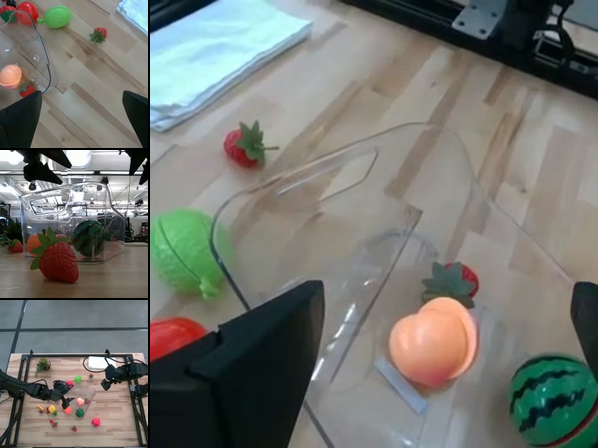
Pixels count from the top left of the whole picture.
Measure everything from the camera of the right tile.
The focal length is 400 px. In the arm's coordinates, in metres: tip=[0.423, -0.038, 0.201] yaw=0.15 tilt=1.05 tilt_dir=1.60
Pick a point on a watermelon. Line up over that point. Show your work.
Watermelon: pixel (558, 397)
Where the gripper would land: (367, 443)
Error right in the picture ≈ 0.102 m
Error up in the picture ≈ 0.016 m
Picture right, in the arm's axes = (cos(yaw), sin(yaw)) = (cos(0.15), sin(0.15)) = (0.989, 0.149)
Picture up, in the arm's axes = (-sin(yaw), cos(yaw)) = (-0.149, 0.989)
Move = error right × picture right + error up × picture up = 0.102 × (0.989, 0.149) + 0.016 × (-0.149, 0.989) = (0.098, 0.031) m
Target = tip + move = (0.423, -0.038) + (0.098, 0.031) = (0.521, -0.007) m
Distance to move = √(0.098² + 0.031²) = 0.103 m
Already lined up (within 0.02 m)? 0.103 ≥ 0.02, so no
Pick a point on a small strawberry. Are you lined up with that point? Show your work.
Small strawberry: pixel (450, 279)
Where the gripper would land: (367, 443)
Error right in the picture ≈ 0.048 m
Error up in the picture ≈ 0.103 m
Picture right, in the arm's axes = (cos(yaw), sin(yaw)) = (cos(0.15), sin(0.15)) = (0.989, 0.149)
Picture up, in the arm's axes = (-sin(yaw), cos(yaw)) = (-0.149, 0.989)
Move = error right × picture right + error up × picture up = 0.048 × (0.989, 0.149) + 0.103 × (-0.149, 0.989) = (0.032, 0.109) m
Target = tip + move = (0.423, -0.038) + (0.032, 0.109) = (0.455, 0.071) m
Distance to move = √(0.032² + 0.109²) = 0.114 m
Lined up (within 0.02 m)? 0.114 ≥ 0.02, so no
